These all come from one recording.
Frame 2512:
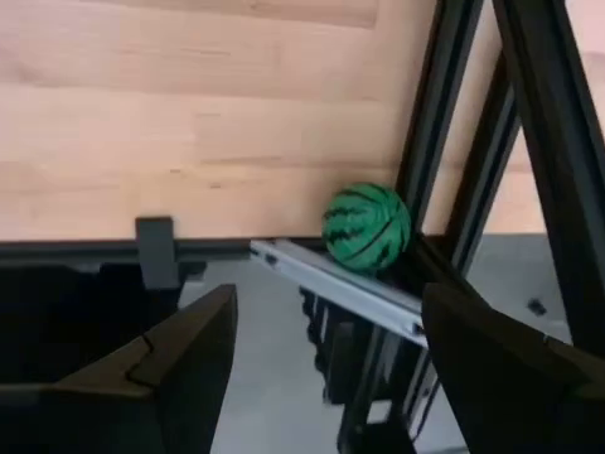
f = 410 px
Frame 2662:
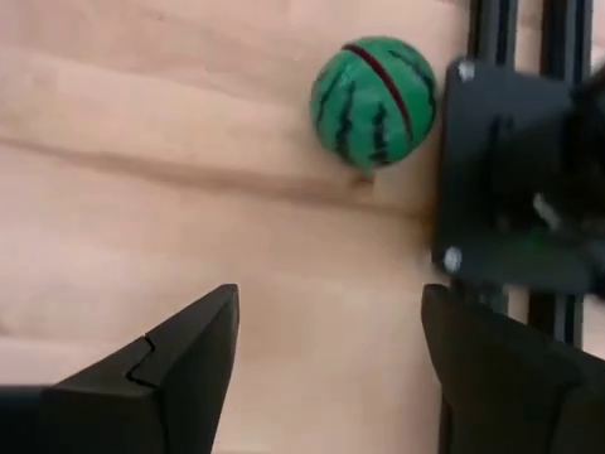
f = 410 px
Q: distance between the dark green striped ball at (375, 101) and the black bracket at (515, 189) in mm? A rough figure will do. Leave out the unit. 86
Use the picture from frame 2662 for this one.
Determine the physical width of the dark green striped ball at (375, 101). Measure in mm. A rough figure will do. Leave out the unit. 61
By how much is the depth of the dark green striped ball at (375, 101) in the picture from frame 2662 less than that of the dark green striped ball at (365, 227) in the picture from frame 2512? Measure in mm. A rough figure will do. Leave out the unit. 74
